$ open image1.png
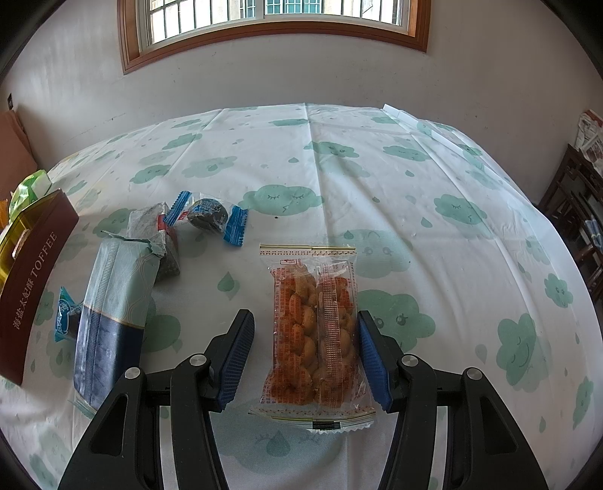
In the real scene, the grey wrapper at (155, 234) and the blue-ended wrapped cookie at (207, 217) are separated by 4.0cm, point to point.
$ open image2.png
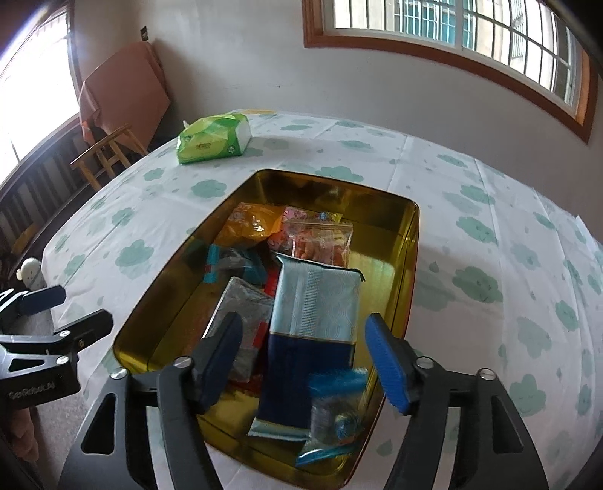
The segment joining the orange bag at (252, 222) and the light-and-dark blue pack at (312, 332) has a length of 11.8cm.
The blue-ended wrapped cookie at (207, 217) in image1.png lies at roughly 15.5cm from the camera.
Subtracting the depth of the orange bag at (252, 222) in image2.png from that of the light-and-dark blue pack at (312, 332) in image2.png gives -7.4cm.
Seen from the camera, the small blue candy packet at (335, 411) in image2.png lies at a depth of 10.9cm.
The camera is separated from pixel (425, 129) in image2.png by 88.1cm.
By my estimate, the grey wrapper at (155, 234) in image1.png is 13.4cm from the camera.
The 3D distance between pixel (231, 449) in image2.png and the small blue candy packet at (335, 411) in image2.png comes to 8.4cm.
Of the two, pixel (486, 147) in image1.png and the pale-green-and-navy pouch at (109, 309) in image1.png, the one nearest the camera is the pale-green-and-navy pouch at (109, 309) in image1.png.
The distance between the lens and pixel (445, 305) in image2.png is 18.0cm.
